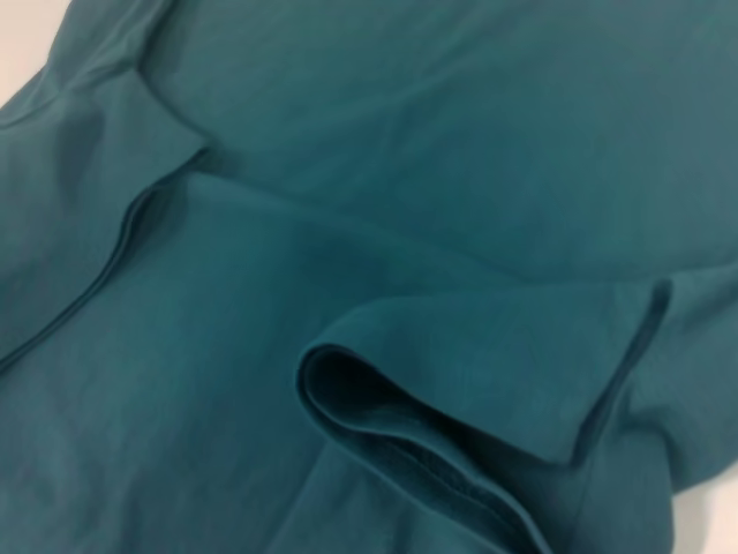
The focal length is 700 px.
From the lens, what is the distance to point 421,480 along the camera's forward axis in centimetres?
23.2

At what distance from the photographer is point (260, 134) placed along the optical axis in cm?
32.9

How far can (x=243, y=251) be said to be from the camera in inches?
11.56

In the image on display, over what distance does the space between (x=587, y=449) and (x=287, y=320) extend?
119 millimetres

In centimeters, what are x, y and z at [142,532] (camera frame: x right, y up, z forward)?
(-8.1, -8.8, 24.3)

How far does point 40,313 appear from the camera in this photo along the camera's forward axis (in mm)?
294

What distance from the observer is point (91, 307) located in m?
0.292

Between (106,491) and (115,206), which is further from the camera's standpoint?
(115,206)

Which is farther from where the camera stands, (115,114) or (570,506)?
(115,114)

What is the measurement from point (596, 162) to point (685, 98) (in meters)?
0.050

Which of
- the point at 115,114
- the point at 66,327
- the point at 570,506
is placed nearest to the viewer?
the point at 570,506

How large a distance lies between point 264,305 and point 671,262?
154 mm

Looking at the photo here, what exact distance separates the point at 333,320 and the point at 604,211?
11.3 centimetres

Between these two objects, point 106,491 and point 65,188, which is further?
point 65,188

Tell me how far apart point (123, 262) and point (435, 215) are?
0.440ft

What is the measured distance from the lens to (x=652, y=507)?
0.702 ft

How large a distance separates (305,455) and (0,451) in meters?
0.121

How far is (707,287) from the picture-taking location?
24.2 centimetres

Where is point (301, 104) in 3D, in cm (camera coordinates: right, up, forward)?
(-3.6, 8.3, 33.5)

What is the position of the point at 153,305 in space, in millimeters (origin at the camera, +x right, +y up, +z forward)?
(-91, -11, 287)

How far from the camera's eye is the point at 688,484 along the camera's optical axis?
0.218m

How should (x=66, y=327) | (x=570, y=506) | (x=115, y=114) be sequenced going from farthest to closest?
(x=115, y=114)
(x=66, y=327)
(x=570, y=506)

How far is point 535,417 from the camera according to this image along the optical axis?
228 millimetres
